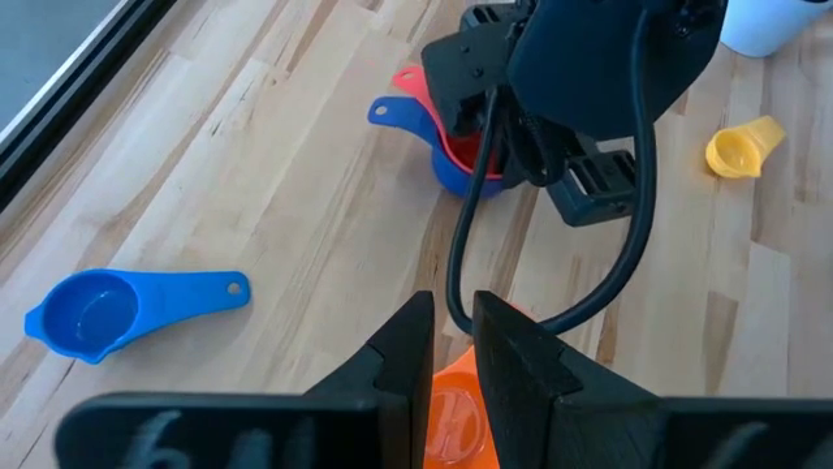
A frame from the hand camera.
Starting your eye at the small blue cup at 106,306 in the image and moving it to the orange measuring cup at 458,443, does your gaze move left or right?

Right.

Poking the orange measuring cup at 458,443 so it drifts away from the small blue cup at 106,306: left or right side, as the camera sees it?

Left.

